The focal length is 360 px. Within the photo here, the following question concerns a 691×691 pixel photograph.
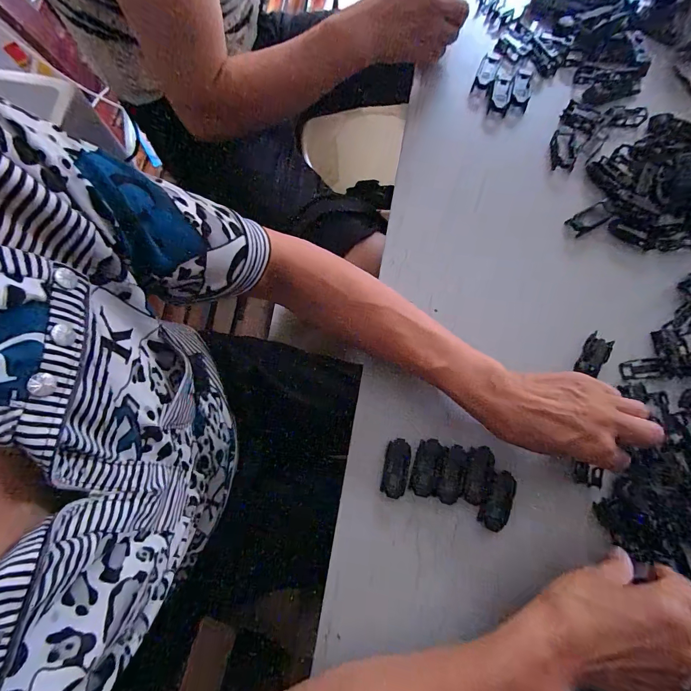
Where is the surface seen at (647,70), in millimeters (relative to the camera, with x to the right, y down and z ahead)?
(365, -333, 430)

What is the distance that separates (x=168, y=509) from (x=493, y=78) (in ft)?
1.834

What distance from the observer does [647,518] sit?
311 mm

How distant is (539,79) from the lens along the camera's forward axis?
433 mm

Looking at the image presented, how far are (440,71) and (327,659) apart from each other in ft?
2.045

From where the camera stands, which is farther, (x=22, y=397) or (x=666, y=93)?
(x=666, y=93)

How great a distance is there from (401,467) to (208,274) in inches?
9.11

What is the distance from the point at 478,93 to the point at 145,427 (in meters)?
0.497

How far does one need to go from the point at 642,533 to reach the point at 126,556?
403 millimetres

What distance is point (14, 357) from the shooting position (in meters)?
0.159

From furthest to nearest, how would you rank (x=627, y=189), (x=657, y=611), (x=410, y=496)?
1. (x=627, y=189)
2. (x=410, y=496)
3. (x=657, y=611)

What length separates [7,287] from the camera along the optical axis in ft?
0.522

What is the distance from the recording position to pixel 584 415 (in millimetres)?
264

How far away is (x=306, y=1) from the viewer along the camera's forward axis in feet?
2.789

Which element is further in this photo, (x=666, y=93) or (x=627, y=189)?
(x=666, y=93)

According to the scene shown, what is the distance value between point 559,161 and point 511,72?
12.9 centimetres

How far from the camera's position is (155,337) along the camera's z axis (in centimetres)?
25.3

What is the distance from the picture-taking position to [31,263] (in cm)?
17.2

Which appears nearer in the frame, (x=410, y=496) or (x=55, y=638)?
(x=55, y=638)

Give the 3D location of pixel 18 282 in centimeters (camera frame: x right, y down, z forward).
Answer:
(-15.2, -2.9, 16.5)

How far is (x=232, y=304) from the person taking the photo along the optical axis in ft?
1.597

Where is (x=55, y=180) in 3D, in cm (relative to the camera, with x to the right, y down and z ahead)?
(-14.4, -8.2, 17.6)

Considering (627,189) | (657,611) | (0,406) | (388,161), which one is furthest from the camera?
(388,161)
